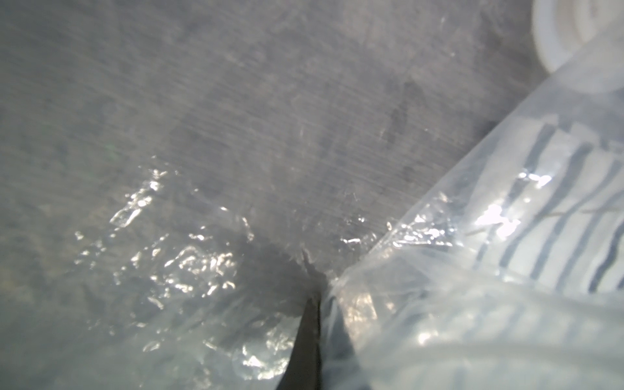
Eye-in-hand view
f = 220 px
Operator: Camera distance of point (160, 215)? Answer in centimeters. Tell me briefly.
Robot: Estimated at 8.1 centimetres.
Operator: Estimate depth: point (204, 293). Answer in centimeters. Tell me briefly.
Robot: That's 8.9 centimetres.
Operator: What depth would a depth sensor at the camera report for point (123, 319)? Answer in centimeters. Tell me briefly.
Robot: Looks like 8.5 centimetres.
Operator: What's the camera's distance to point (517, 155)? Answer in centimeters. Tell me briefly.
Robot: It's 9.0 centimetres away.
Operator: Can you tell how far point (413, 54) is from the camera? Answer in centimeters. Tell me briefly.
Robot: Approximately 8.4 centimetres.
